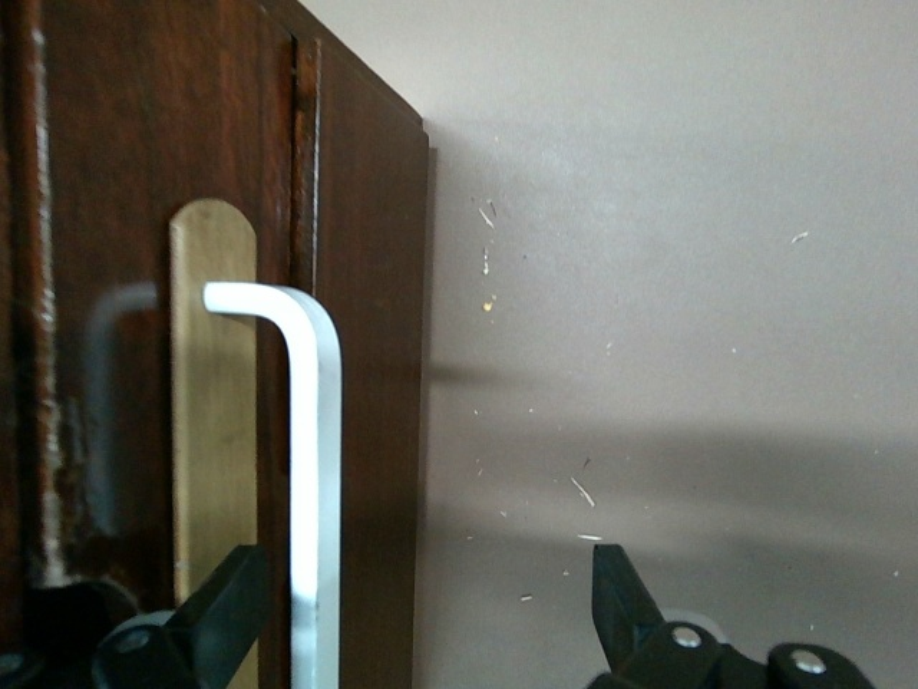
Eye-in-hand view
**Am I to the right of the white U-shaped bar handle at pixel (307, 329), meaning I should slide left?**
yes

